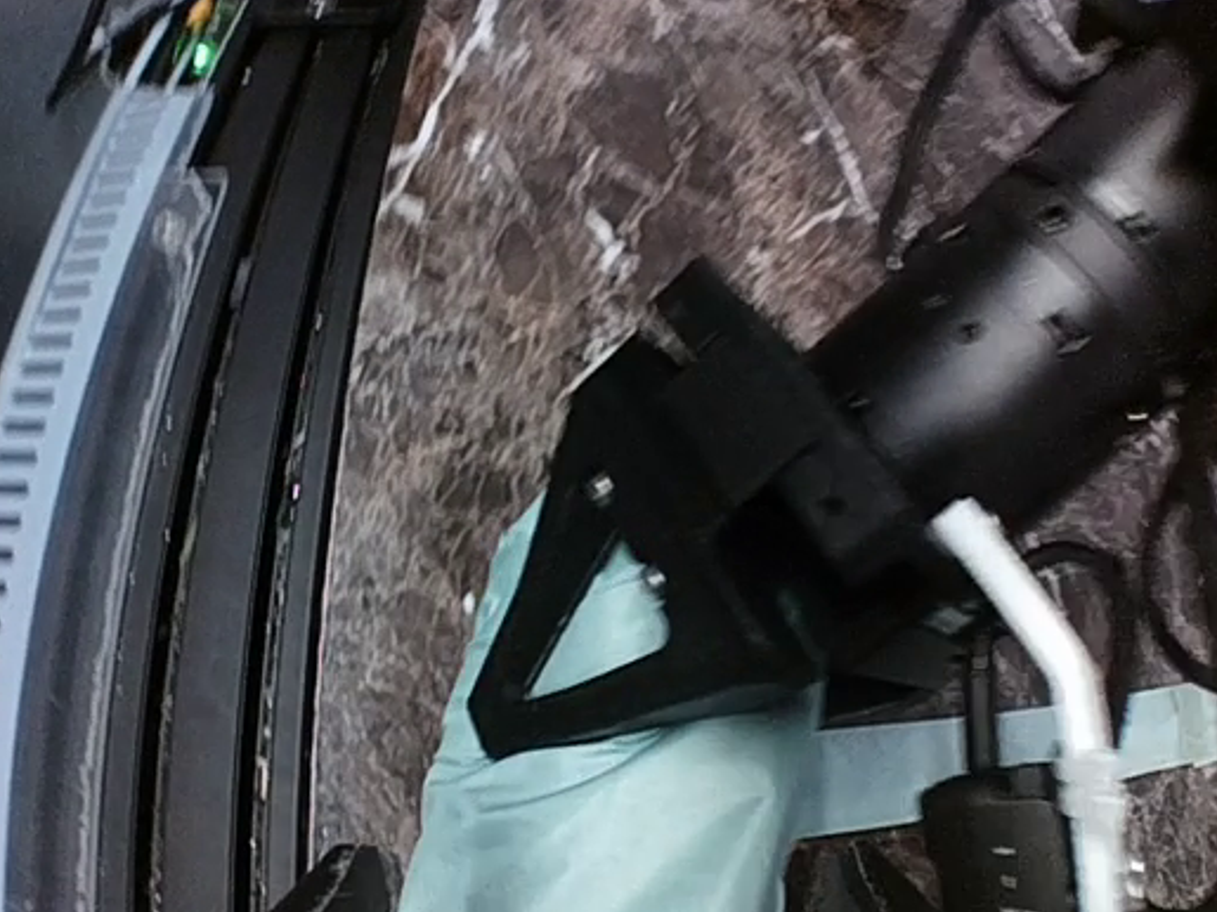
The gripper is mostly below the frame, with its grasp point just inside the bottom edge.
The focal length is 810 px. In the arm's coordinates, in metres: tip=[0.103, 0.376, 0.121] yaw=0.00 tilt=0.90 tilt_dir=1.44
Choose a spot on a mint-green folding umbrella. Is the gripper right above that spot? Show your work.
Mint-green folding umbrella: pixel (601, 854)
Going straight down, the gripper lands at: (566, 873)
Gap right in the picture ≈ 0.006 m
Gap up in the picture ≈ 0.003 m
Picture right, in the arm's axes = (cos(yaw), sin(yaw)) = (cos(0.00), sin(0.00)) = (1.000, 0.000)
Picture up, in the arm's axes = (-sin(yaw), cos(yaw)) = (0.000, 1.000)
Move = gap right · picture right + gap up · picture up = 0.006 · (1.000, 0.000) + 0.003 · (0.000, 1.000) = (0.006, 0.003) m
New position = tip + move = (0.103, 0.376) + (0.006, 0.003) = (0.109, 0.379) m
Length of the move = √(0.006² + 0.003²) = 0.007 m
Lined up (within 0.02 m)? 0.007 < 0.02, so yes
